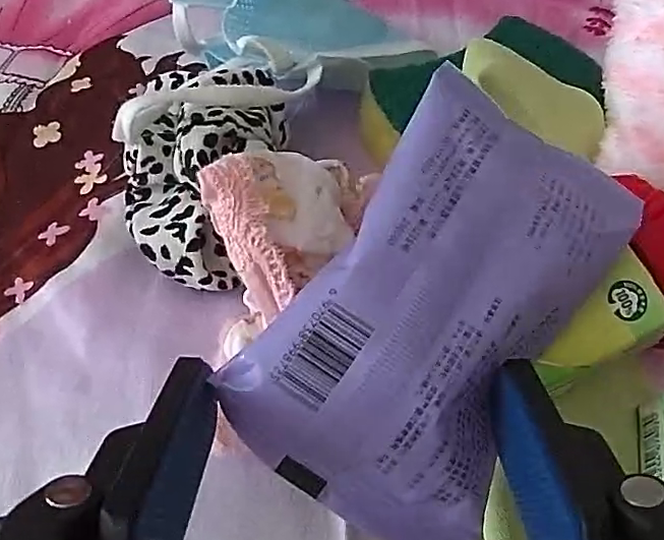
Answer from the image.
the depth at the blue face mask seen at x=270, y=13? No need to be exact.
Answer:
roughly 21 cm
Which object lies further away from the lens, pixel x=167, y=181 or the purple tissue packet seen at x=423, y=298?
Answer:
pixel x=167, y=181
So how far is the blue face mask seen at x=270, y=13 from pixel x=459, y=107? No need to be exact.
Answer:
roughly 11 cm
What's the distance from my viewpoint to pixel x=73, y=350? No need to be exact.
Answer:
roughly 18 cm
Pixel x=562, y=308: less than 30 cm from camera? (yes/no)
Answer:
yes
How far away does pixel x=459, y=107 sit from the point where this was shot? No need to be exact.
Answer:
roughly 13 cm
